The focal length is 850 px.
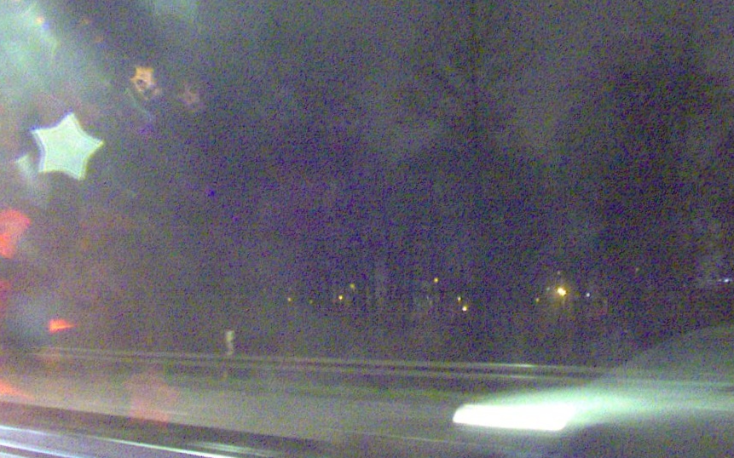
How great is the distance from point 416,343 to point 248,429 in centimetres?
992

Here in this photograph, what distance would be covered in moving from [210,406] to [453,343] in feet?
24.8

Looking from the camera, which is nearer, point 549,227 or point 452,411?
point 452,411

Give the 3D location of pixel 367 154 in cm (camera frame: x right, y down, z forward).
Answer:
(-3, -365, 4392)

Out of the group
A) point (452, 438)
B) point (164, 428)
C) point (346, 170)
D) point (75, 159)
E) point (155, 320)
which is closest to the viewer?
point (452, 438)

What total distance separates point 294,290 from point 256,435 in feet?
50.0

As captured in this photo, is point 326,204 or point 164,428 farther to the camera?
point 326,204

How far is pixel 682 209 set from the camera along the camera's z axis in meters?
31.5

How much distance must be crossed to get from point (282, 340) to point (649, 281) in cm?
1241

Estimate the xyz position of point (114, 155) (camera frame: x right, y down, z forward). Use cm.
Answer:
(-1684, -475, 5657)

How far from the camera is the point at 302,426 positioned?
1206cm

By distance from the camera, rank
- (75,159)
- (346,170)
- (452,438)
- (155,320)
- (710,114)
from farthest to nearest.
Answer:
(75,159) > (346,170) > (710,114) > (155,320) > (452,438)

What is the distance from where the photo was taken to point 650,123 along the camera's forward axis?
3041 cm

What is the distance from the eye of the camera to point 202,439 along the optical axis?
1033 cm

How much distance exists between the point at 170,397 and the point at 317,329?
6.56 meters

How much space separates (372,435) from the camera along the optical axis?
1115 cm

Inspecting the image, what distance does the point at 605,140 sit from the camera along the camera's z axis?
3295 cm

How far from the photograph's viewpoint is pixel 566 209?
43.0 meters

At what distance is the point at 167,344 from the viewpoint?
27290 millimetres

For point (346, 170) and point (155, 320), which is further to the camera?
point (346, 170)

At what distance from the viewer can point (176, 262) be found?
2669cm

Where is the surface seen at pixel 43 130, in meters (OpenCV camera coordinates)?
(-24.65, -7.24, 64.49)

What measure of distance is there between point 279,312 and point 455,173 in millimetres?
19064
